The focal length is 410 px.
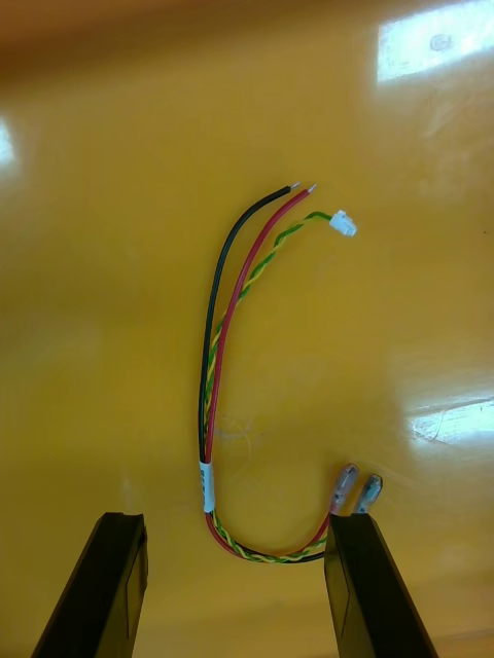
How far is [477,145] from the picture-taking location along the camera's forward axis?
0.115 meters

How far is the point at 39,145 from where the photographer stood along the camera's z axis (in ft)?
0.366

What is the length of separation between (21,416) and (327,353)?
0.109 metres

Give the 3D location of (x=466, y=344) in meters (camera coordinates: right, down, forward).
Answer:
(0.078, 0.006, 0.137)

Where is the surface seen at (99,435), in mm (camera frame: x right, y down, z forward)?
(-50, 38, 146)

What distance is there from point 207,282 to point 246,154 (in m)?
0.039

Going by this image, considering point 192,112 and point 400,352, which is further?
point 400,352

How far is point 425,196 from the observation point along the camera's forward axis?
12.0cm

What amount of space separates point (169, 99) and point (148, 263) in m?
0.046

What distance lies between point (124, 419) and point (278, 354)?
0.195 feet

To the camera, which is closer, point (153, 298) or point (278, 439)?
point (153, 298)

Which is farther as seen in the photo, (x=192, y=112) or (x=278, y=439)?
(x=278, y=439)

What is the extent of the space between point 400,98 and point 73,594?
0.466 ft

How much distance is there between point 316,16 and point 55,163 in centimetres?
8.0

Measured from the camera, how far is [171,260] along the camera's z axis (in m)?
0.124

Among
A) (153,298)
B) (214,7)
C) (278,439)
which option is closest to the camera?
(214,7)

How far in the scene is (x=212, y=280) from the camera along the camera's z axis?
0.127 metres

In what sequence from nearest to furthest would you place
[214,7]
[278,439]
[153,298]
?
[214,7]
[153,298]
[278,439]

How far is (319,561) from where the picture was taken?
0.171 m

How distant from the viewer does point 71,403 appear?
0.462 ft

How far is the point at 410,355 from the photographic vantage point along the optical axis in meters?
0.138

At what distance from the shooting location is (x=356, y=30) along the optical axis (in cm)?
10.4

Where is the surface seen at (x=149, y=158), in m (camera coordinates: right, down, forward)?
(-0.025, -0.048, 0.114)
